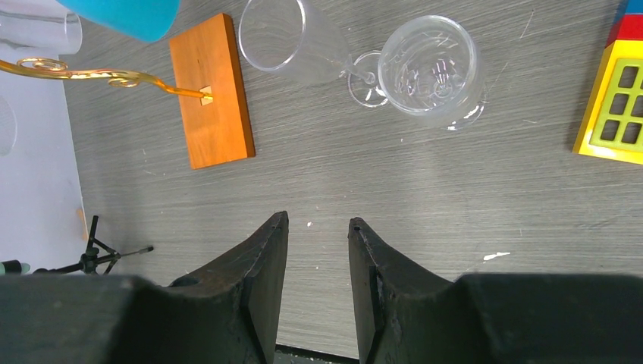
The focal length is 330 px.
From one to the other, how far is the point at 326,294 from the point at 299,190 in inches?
5.96

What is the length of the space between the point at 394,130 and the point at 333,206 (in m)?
0.128

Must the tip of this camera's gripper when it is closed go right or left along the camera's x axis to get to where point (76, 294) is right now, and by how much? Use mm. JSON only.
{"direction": "left", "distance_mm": 22}

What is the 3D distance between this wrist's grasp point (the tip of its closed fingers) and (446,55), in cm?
13.9

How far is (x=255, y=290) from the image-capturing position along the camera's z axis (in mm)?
75

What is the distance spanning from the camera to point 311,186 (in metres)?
0.454

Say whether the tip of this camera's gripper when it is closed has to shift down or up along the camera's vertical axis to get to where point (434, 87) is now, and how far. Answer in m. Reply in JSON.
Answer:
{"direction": "up", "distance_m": 0.077}

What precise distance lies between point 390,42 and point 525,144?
8.35 inches

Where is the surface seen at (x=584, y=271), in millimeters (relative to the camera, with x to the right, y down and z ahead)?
(258, 87, 321)

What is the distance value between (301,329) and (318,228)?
0.530ft

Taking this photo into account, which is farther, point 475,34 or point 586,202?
point 475,34

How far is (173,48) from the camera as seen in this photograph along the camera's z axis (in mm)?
521

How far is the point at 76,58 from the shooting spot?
68.3 centimetres

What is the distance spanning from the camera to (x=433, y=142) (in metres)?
0.374

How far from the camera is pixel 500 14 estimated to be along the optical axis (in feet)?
1.085

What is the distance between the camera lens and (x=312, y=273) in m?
0.468

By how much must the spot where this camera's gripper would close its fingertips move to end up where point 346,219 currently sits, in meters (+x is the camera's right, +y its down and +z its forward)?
(0.034, 0.031, 0.284)

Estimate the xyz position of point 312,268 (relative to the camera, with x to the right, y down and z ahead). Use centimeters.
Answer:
(-1.5, 12.2, 46.7)

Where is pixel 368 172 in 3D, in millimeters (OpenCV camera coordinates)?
(56, -13, 414)

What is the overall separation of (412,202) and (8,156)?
0.836 meters

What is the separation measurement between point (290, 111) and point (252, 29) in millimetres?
231

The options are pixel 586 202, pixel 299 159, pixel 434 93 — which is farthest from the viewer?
pixel 299 159

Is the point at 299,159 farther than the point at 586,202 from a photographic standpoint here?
Yes

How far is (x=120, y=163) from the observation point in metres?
0.652

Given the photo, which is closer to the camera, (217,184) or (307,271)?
(307,271)

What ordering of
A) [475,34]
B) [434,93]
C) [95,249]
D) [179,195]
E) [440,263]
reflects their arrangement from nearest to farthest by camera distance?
[434,93], [475,34], [440,263], [179,195], [95,249]

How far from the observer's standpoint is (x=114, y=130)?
647mm
